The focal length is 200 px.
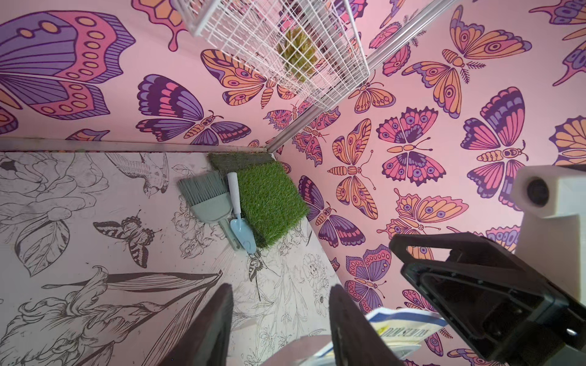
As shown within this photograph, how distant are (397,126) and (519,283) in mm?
619

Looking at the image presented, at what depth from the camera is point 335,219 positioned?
31.89 inches

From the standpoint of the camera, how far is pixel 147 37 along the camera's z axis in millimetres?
285

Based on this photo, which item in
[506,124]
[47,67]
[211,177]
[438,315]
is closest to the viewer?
[438,315]

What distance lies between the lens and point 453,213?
629 millimetres

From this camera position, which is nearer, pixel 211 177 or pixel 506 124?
pixel 211 177

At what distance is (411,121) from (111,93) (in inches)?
30.00

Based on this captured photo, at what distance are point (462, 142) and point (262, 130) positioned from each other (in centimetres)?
62.0

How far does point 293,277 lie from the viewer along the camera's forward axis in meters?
0.591

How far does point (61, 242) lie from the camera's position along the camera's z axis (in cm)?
27.3

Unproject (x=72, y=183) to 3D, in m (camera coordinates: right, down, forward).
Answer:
(-0.319, 0.007, 0.311)

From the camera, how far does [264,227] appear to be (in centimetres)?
54.7

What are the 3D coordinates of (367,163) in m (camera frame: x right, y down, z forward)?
(0.298, -0.054, 0.735)

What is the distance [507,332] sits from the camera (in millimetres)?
147

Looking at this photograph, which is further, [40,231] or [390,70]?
[390,70]

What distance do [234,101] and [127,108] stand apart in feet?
0.735

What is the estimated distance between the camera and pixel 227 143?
678 millimetres

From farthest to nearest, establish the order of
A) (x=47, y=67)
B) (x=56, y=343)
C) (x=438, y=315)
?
(x=47, y=67)
(x=56, y=343)
(x=438, y=315)

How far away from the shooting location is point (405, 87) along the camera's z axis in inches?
25.91

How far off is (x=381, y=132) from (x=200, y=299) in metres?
0.687

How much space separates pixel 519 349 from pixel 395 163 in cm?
60.1

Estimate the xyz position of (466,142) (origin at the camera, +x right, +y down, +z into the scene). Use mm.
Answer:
(535, -99, 599)

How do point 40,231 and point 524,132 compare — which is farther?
point 524,132
